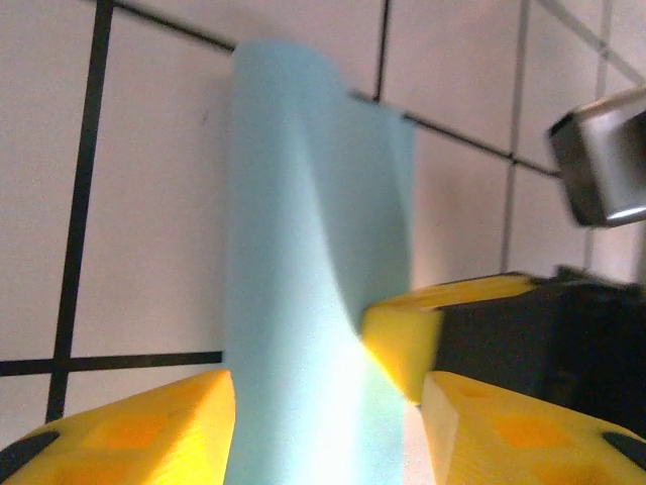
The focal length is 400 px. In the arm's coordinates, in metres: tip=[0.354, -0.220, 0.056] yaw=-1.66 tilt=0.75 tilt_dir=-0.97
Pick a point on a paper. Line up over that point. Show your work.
Paper: pixel (304, 254)
Where the gripper would land: (242, 345)
Gap right in the image ≈ 0.024 m
Gap up in the image ≈ 0.030 m
Image right, in the arm's axes = (cos(yaw), sin(yaw)) = (cos(-1.66), sin(-1.66)) = (-0.089, -0.996)
Image up, in the arm's axes = (-sin(yaw), cos(yaw)) = (0.996, -0.089)
Move = gap right * image right + gap up * image up = 0.024 * (-0.089, -0.996) + 0.030 * (0.996, -0.089) = (0.028, -0.027) m
Goal = tip + move = (0.354, -0.220) + (0.028, -0.027) = (0.382, -0.247) m
Distance to move = sqrt(0.028^2 + (-0.027)^2) = 0.039 m
Already lined up (within 0.02 m)? 0.039 >= 0.02, so no
